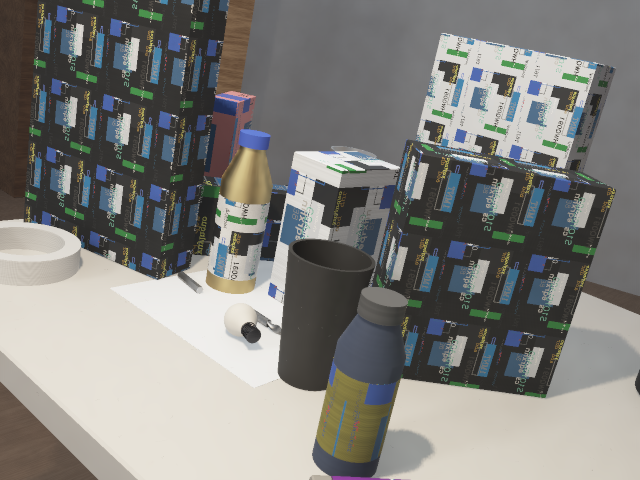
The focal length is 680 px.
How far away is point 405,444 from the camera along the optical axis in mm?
497

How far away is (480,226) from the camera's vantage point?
549 mm

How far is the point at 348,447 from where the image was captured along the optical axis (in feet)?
1.428

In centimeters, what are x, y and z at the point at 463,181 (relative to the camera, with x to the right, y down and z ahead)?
(11.4, -4.6, 53.6)

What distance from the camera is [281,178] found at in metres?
4.340

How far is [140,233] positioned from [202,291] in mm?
86

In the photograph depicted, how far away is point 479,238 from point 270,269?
293mm

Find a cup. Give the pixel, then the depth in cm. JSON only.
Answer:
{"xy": [318, 307], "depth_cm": 51.0}

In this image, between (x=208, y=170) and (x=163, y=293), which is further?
(x=208, y=170)

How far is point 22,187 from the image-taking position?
3.258m

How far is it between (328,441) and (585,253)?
27.6cm

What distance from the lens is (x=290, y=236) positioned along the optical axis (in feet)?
2.209

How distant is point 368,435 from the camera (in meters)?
0.434

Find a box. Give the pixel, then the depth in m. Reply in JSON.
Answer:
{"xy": [488, 264], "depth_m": 0.561}

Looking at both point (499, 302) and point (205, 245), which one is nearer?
point (499, 302)

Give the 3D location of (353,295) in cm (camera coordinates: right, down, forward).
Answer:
(2.5, 4.2, 51.3)

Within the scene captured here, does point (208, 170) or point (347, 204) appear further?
point (208, 170)

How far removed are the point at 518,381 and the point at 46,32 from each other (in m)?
0.574

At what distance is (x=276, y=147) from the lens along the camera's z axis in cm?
430.4
